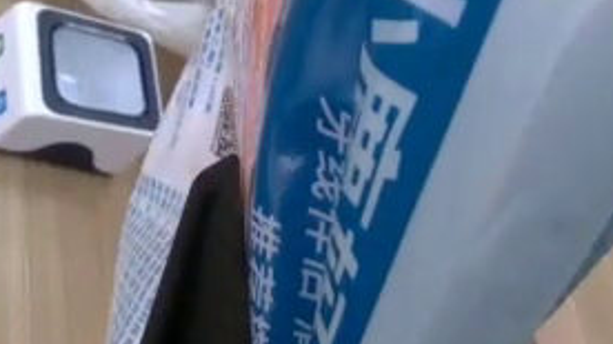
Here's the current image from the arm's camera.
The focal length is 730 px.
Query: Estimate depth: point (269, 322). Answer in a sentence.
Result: By my estimate, point (269, 322) is 7.4 cm from the camera.
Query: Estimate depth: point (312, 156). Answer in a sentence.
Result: By my estimate, point (312, 156) is 6.9 cm from the camera.
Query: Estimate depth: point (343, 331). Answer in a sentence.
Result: By my estimate, point (343, 331) is 6.4 cm from the camera.
